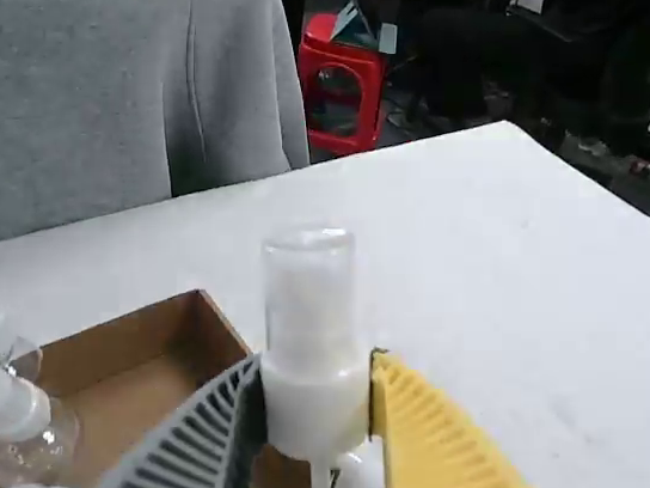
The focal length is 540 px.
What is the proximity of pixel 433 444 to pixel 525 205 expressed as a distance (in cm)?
58.5

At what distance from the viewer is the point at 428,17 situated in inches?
71.34

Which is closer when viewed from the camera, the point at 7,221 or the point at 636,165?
the point at 7,221

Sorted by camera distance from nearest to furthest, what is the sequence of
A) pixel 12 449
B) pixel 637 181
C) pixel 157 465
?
pixel 157 465, pixel 12 449, pixel 637 181

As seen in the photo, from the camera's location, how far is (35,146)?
0.442m

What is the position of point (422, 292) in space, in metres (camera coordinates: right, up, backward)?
(0.089, -0.044, -0.492)

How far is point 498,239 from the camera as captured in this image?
1.873 ft

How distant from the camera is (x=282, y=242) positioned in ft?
0.363

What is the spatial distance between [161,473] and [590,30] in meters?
1.658

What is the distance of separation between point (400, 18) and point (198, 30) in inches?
64.14

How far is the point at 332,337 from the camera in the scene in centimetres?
11.0

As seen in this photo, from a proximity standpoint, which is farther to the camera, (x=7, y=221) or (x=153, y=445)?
(x=7, y=221)

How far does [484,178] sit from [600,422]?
13.30 inches

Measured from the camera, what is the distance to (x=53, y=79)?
1.377 ft

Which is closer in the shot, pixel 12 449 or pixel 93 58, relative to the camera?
pixel 12 449

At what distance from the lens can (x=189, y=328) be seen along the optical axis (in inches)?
15.60

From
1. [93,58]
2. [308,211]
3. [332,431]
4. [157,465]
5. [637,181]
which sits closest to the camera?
[157,465]

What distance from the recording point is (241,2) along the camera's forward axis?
0.486m

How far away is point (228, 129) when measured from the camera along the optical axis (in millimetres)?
555

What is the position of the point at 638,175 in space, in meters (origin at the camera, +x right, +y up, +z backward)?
(1.137, 0.249, -1.957)

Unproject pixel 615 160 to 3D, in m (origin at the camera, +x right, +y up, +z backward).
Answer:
(1.059, 0.302, -1.967)

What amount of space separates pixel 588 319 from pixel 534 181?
0.239 m

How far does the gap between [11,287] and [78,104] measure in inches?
6.14
